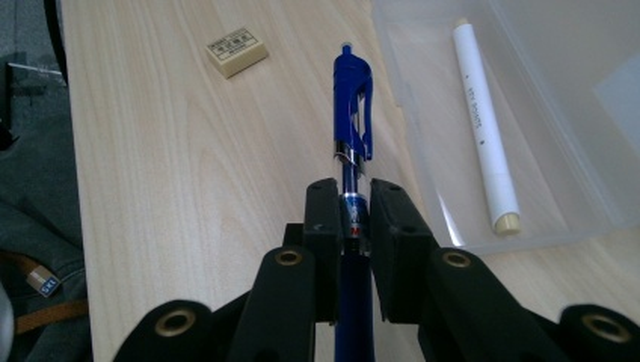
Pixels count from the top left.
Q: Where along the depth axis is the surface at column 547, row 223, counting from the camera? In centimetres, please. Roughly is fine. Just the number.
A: 16
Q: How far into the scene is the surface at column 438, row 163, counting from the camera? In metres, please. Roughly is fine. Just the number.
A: 0.18
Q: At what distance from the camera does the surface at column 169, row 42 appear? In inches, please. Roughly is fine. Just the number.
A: 9
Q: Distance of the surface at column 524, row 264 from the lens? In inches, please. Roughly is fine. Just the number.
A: 6
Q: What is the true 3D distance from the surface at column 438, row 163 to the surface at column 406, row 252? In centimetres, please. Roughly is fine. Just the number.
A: 13
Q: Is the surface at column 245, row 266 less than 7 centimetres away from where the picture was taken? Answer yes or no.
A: no
